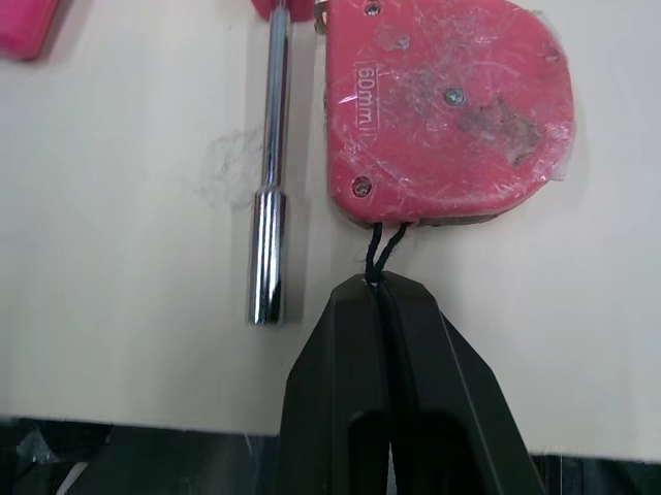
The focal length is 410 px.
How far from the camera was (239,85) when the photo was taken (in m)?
0.122

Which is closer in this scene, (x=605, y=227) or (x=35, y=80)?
(x=605, y=227)

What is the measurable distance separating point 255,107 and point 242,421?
0.088 metres

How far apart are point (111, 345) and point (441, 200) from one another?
96 mm

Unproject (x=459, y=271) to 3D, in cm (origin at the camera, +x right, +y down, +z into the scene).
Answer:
(3.3, 0.6, 10.5)

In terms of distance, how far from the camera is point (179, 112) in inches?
4.83

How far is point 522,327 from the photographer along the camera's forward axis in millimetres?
101

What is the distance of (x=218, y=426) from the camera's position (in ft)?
0.343

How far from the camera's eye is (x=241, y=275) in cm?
11.1

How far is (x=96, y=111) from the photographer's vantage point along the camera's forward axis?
12.6 centimetres

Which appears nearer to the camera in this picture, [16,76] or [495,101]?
[495,101]

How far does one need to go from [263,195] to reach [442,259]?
0.165ft

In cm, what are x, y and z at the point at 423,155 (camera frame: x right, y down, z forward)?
(2.1, -2.2, 9.3)

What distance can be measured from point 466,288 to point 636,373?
4.5cm

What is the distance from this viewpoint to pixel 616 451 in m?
0.095

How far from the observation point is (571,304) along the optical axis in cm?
10.2

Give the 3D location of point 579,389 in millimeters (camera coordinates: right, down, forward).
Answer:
(61, 35, 98)

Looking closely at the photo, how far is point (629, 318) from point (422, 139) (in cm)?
6.9

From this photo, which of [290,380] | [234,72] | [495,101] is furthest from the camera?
[234,72]

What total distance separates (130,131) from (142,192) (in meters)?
0.021

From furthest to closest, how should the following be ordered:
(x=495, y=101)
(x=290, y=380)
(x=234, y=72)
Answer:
(x=234, y=72) > (x=495, y=101) > (x=290, y=380)

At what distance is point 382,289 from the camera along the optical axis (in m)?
0.091
